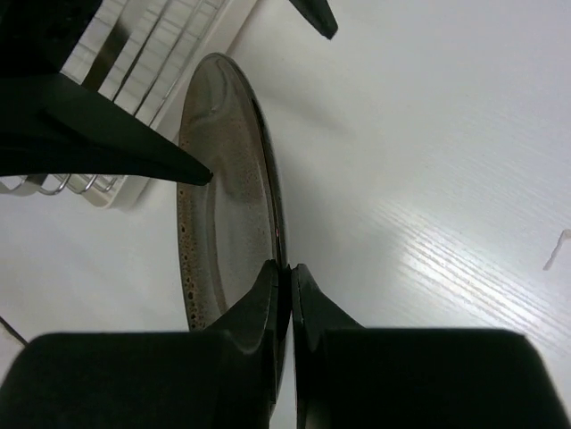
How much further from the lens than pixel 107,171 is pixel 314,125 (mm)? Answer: 183 millimetres
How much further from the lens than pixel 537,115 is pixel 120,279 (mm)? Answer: 84 millimetres
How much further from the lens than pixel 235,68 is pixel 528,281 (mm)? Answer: 102 millimetres
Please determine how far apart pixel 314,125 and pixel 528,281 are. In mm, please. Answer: 216 millimetres
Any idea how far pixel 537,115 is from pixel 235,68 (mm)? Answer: 247 millimetres
